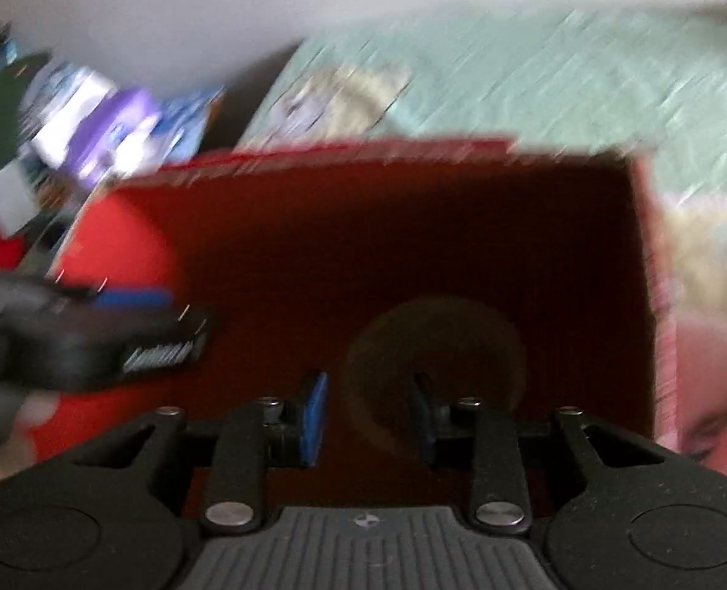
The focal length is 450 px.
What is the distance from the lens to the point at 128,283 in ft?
0.936

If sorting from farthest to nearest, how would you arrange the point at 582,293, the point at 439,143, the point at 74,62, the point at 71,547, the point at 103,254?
the point at 74,62, the point at 103,254, the point at 582,293, the point at 439,143, the point at 71,547

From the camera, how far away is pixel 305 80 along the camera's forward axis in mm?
488

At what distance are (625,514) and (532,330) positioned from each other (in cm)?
21.4

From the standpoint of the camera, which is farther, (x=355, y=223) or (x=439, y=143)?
(x=355, y=223)

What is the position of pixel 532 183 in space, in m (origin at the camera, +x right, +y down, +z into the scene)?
(0.071, -0.046, 0.179)

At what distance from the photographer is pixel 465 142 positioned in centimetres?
18.1

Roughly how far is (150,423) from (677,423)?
0.646 ft

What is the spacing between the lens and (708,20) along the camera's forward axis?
35.9 centimetres

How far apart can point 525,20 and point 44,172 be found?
2.146ft

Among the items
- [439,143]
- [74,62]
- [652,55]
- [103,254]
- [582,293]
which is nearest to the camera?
[439,143]

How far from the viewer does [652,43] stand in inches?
14.40

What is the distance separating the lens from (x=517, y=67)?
0.399m

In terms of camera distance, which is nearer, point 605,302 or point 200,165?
point 605,302

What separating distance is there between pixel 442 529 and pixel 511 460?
0.076 ft

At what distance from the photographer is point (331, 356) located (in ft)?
0.977

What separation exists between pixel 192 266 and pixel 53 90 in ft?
1.574

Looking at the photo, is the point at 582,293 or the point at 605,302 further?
the point at 582,293

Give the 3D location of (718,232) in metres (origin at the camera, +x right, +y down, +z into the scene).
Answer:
(0.251, -0.040, 0.252)

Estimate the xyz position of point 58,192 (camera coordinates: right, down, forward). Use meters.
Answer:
(-0.433, -0.139, 0.538)

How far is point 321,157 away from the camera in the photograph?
0.659 feet

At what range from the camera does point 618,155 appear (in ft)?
0.503

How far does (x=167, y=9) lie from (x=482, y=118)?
0.509 metres
